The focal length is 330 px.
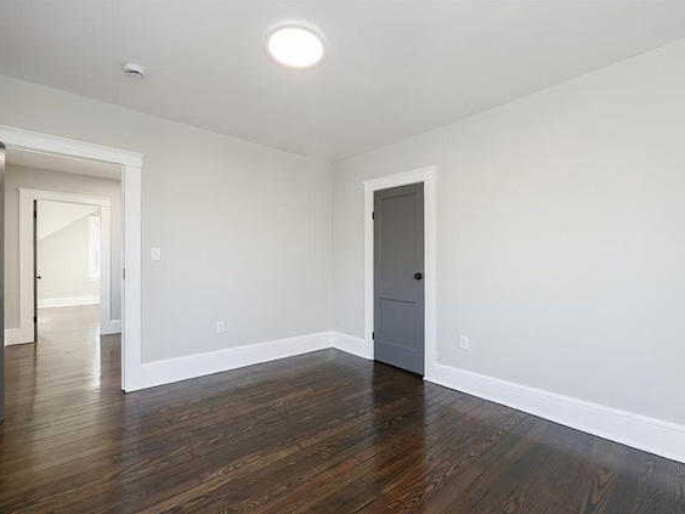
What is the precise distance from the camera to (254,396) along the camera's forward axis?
286 cm

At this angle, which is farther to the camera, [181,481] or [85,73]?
[85,73]

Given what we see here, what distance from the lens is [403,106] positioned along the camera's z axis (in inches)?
112

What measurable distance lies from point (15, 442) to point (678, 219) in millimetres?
4324

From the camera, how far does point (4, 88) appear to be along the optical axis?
2.37 m

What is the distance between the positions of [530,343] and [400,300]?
132 centimetres

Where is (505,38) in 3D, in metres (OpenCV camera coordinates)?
(0.96, -1.29, 1.98)

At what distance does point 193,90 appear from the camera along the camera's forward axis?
255cm

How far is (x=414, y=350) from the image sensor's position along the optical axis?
350 cm

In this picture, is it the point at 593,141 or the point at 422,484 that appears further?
the point at 593,141

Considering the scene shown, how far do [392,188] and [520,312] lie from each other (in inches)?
70.4

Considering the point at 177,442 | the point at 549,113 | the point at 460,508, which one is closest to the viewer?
the point at 460,508

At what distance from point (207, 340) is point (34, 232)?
3429 millimetres

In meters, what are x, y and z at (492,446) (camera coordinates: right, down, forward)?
(0.96, 1.21, 2.16)

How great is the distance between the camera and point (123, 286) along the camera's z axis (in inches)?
116

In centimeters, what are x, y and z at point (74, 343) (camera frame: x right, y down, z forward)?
(-376, 121, 459)

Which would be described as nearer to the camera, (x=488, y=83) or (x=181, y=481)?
(x=181, y=481)

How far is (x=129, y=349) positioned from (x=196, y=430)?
1.15m

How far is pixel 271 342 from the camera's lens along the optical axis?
3.90 metres

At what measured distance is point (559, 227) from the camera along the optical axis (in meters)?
2.52

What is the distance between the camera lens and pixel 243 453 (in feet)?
6.65

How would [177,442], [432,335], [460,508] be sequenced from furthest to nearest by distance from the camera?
[432,335], [177,442], [460,508]

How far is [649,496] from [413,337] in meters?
2.00
